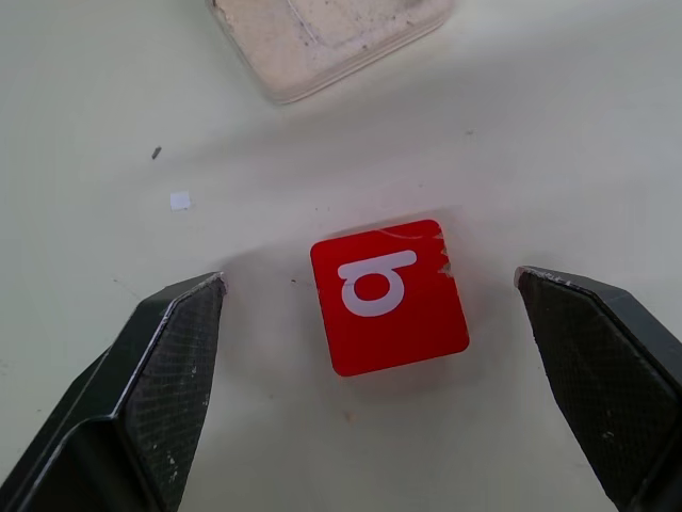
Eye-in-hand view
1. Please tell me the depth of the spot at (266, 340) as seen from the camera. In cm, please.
10.4cm
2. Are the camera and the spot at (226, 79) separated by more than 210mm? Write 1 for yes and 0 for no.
0
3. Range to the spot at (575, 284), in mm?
79mm
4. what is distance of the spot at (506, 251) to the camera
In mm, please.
107mm
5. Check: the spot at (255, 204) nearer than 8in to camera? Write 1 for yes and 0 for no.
1
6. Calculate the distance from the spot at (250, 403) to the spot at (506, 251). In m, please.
0.074m
